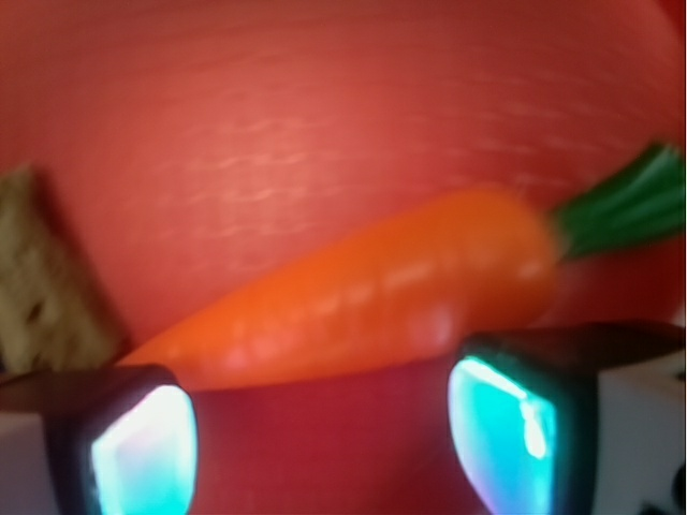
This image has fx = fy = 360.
Prompt: How much is the distance from the carrot located at (365, 305) to point (427, 27)? [mm] A rough figure will do. Just the number.
Response: 69

Prompt: Quick one: depth of the carrot located at (365, 305)? [mm] A rough figure will do. Just the number.
Response: 70

Prompt: What's the z-distance of point (212, 246) from the camera? [mm] A rough figure will do. Just the number.
Response: 86

Prompt: Has point (427, 27) got more than 50 millimetres of space between it and the camera?
Response: Yes

